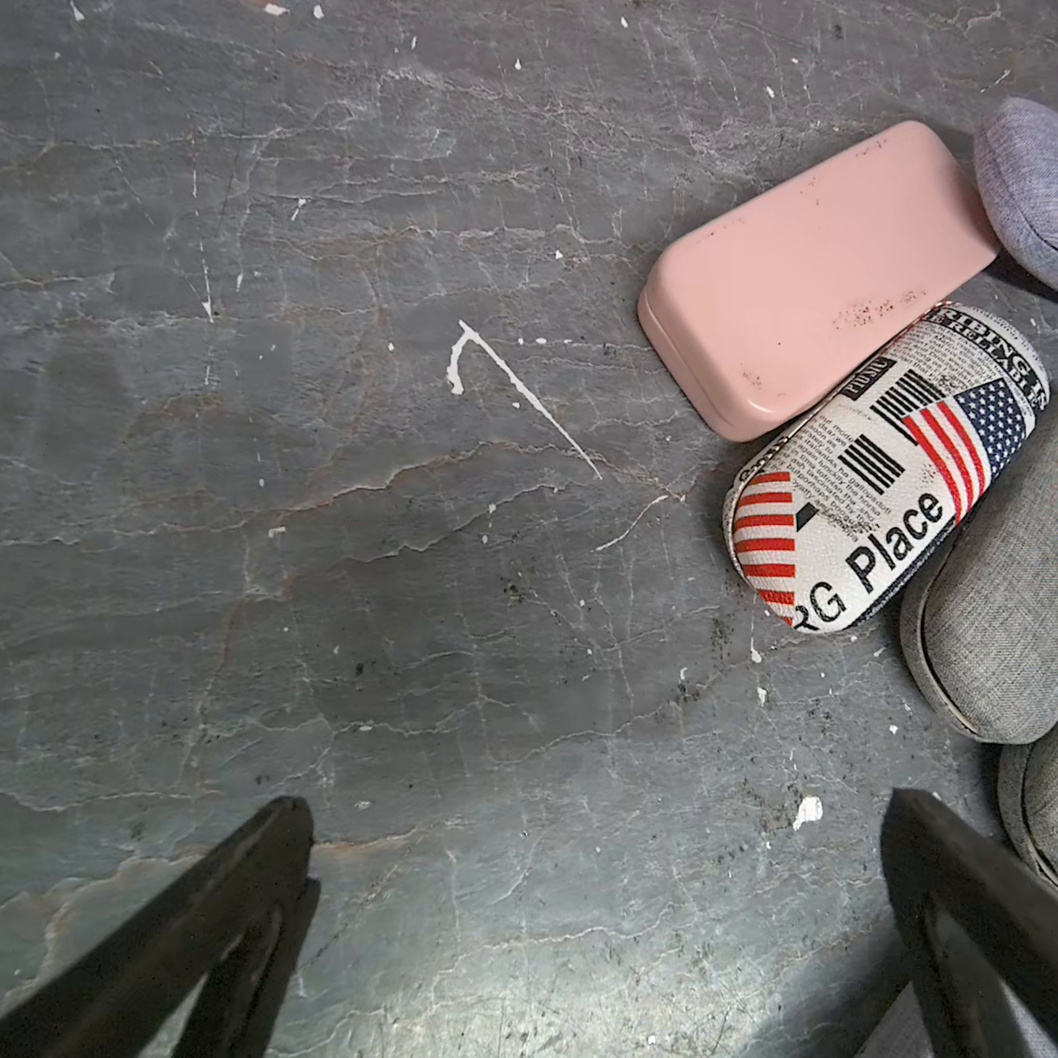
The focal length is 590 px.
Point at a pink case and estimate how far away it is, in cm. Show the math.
Location: (793, 284)
Opposite edges: (769, 190), (866, 356)
Size in the image = √((866 - 769)² + (356 - 190)²) = 192 px
Actual size ≈ 6.8 cm
Depth = focal length × actual size / size in the image = 590 × 6.8 / 192 = 20.9 cm
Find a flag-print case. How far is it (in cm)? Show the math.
Location: (846, 501)
Opposite edges: (830, 396), (948, 532)
Size in the image = √((948 - 830)² + (532 - 396)²) = 180 px
Actual size ≈ 5.9 cm
Depth = focal length × actual size / size in the image = 590 × 5.9 / 180 = 19.3 cm
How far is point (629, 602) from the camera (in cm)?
20.0
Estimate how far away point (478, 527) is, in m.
0.191
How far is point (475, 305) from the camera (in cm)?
20.8
